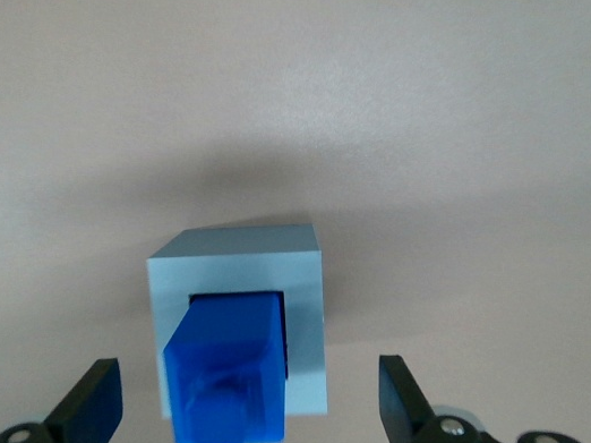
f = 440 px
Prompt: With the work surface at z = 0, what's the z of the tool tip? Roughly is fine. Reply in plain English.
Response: To bring its tips level with the work surface, the hand must descend 147 mm.

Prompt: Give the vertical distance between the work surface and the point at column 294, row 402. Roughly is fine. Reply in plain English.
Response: The point at column 294, row 402 is 77 mm above the work surface.

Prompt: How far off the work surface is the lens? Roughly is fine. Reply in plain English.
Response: The lens's height over the work surface is 295 mm.

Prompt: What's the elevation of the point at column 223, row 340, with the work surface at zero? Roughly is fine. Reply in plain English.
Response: Relative to the work surface, the height of the point at column 223, row 340 is 128 mm.

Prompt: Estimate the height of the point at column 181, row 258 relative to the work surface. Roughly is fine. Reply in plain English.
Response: Measured up from the work surface, the point at column 181, row 258 is at 75 mm.

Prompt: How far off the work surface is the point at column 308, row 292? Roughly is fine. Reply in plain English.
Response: Measured up from the work surface, the point at column 308, row 292 is at 76 mm.

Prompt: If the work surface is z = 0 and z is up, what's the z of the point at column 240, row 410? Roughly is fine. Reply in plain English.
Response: Relative to the work surface, the height of the point at column 240, row 410 is 142 mm.

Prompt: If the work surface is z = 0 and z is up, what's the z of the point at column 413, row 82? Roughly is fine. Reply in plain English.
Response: Measured up from the work surface, the point at column 413, row 82 is at 0 mm.

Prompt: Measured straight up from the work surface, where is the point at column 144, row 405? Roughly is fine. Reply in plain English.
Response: Measured up from the work surface, the point at column 144, row 405 is at 0 mm.

